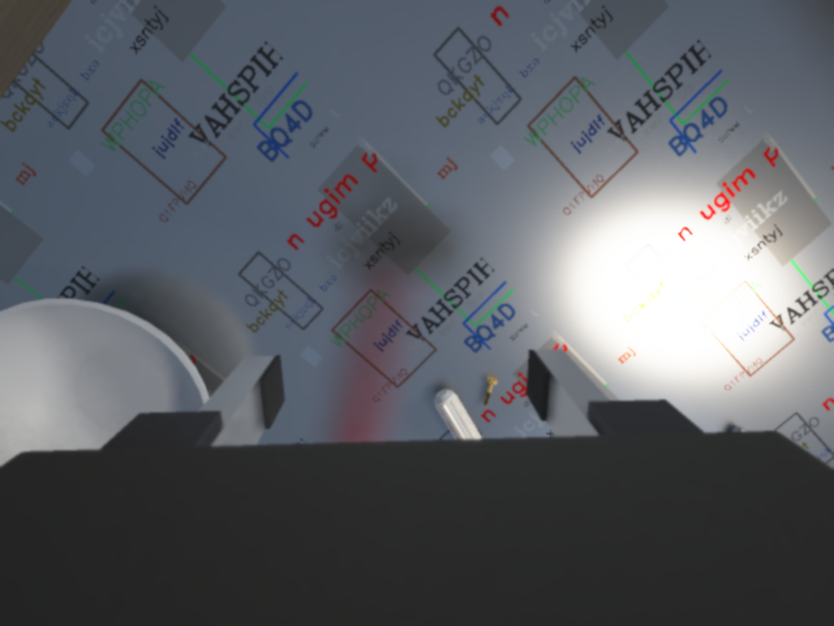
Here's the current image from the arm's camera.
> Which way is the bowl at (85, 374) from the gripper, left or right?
Left
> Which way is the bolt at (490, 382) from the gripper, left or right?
Right
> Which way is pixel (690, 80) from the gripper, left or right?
Right
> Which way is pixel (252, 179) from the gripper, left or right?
Left
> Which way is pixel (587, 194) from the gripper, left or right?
Right
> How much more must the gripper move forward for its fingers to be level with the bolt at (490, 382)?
129 millimeters
